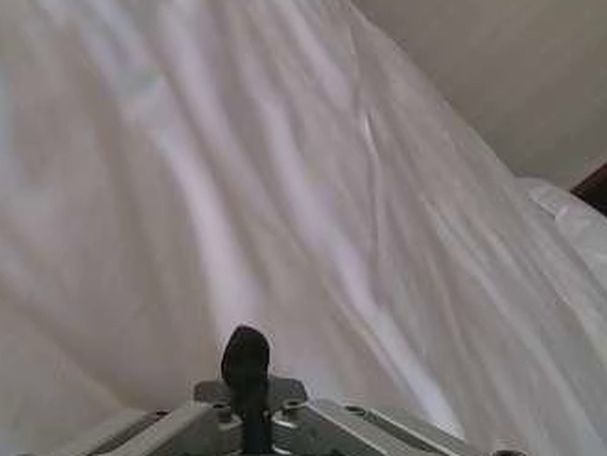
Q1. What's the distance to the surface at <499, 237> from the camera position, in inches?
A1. approximately 32.0 in

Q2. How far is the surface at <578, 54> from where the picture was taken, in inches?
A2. approximately 139.3 in

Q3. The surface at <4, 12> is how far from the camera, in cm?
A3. approximately 28.0 cm

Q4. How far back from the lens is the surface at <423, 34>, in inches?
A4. approximately 137.3 in

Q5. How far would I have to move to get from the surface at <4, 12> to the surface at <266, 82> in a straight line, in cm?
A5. approximately 28.2 cm

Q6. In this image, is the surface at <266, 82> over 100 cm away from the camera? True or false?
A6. false

